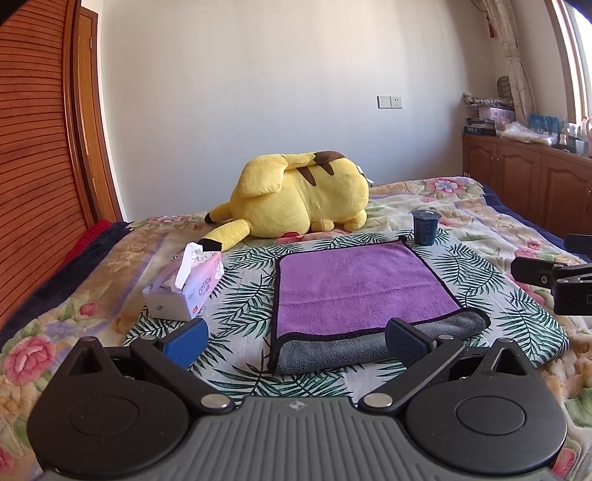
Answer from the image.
real distance the surface at (x=448, y=116) to the surface at (x=484, y=176) (centimeters) = 49
3D dist the surface at (x=377, y=282) to the surface at (x=413, y=292) (centimeters) = 6
the surface at (x=377, y=282) depth (centimeters) = 45
Distance (the surface at (x=429, y=67), the surface at (x=120, y=446)) (centimeters) = 210
